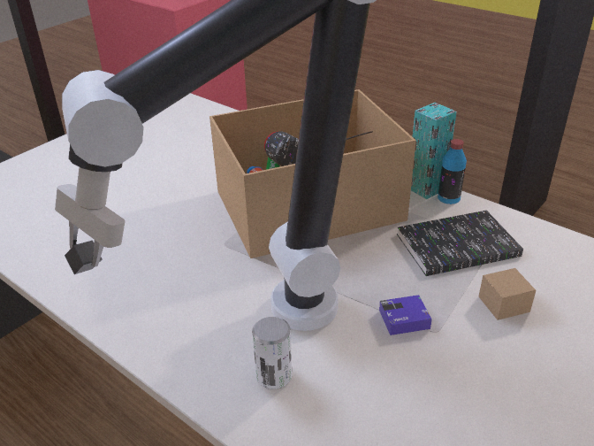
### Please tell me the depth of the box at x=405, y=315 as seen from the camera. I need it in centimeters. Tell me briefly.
From the viewpoint of this photo, the box at x=405, y=315 is 121 cm away.

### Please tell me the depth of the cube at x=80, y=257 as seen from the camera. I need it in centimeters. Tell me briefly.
From the viewpoint of this photo, the cube at x=80, y=257 is 99 cm away.

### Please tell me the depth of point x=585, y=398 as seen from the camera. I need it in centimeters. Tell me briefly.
From the viewpoint of this photo, point x=585, y=398 is 108 cm away.

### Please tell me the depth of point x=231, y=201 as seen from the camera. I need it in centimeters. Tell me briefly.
From the viewpoint of this photo, point x=231, y=201 is 148 cm away.

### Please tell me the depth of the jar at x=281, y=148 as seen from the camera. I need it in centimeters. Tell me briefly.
From the viewpoint of this photo, the jar at x=281, y=148 is 136 cm away.

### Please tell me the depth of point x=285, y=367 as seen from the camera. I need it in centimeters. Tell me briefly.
From the viewpoint of this photo, point x=285, y=367 is 108 cm away.

